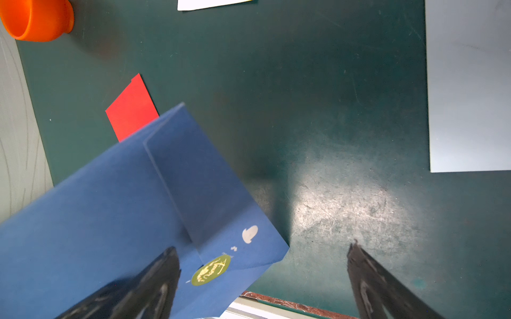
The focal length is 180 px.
> What is the distance that the fingertips are from the gold seal sticker?
roughly 6.0 cm
> Is the envelope left or right of the gripper, and by how much?
4.7 cm left
